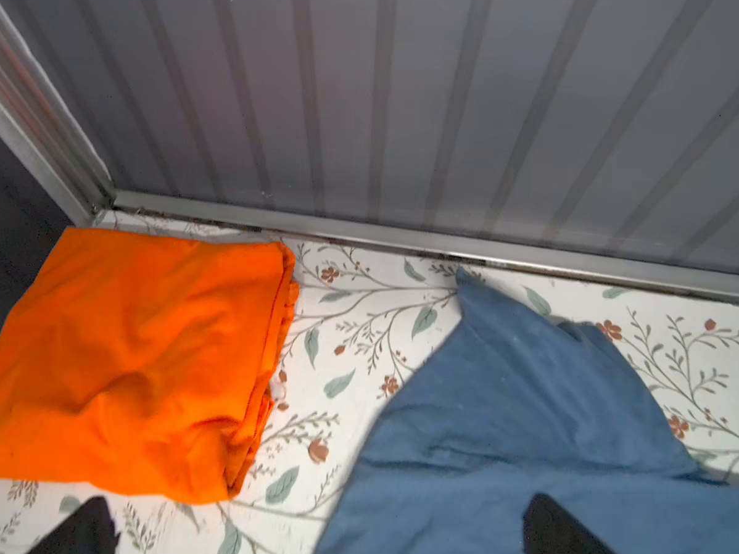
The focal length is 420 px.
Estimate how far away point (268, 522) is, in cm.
29.4
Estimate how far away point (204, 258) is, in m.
0.365
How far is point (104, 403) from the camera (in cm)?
30.0
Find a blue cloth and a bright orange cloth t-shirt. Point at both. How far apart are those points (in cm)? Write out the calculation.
Blue cloth: at (527, 411), depth ≈ 31.8 cm
Bright orange cloth t-shirt: at (124, 393), depth ≈ 30.4 cm
Gap in the image plane ≈ 30.2 cm
Depth gap = 31.8 − 30.4 = 1.4 cm
Total distance = √(gap in the image plane² + depth gap²) = √(30.2² + 1.4²) = 30.2 cm
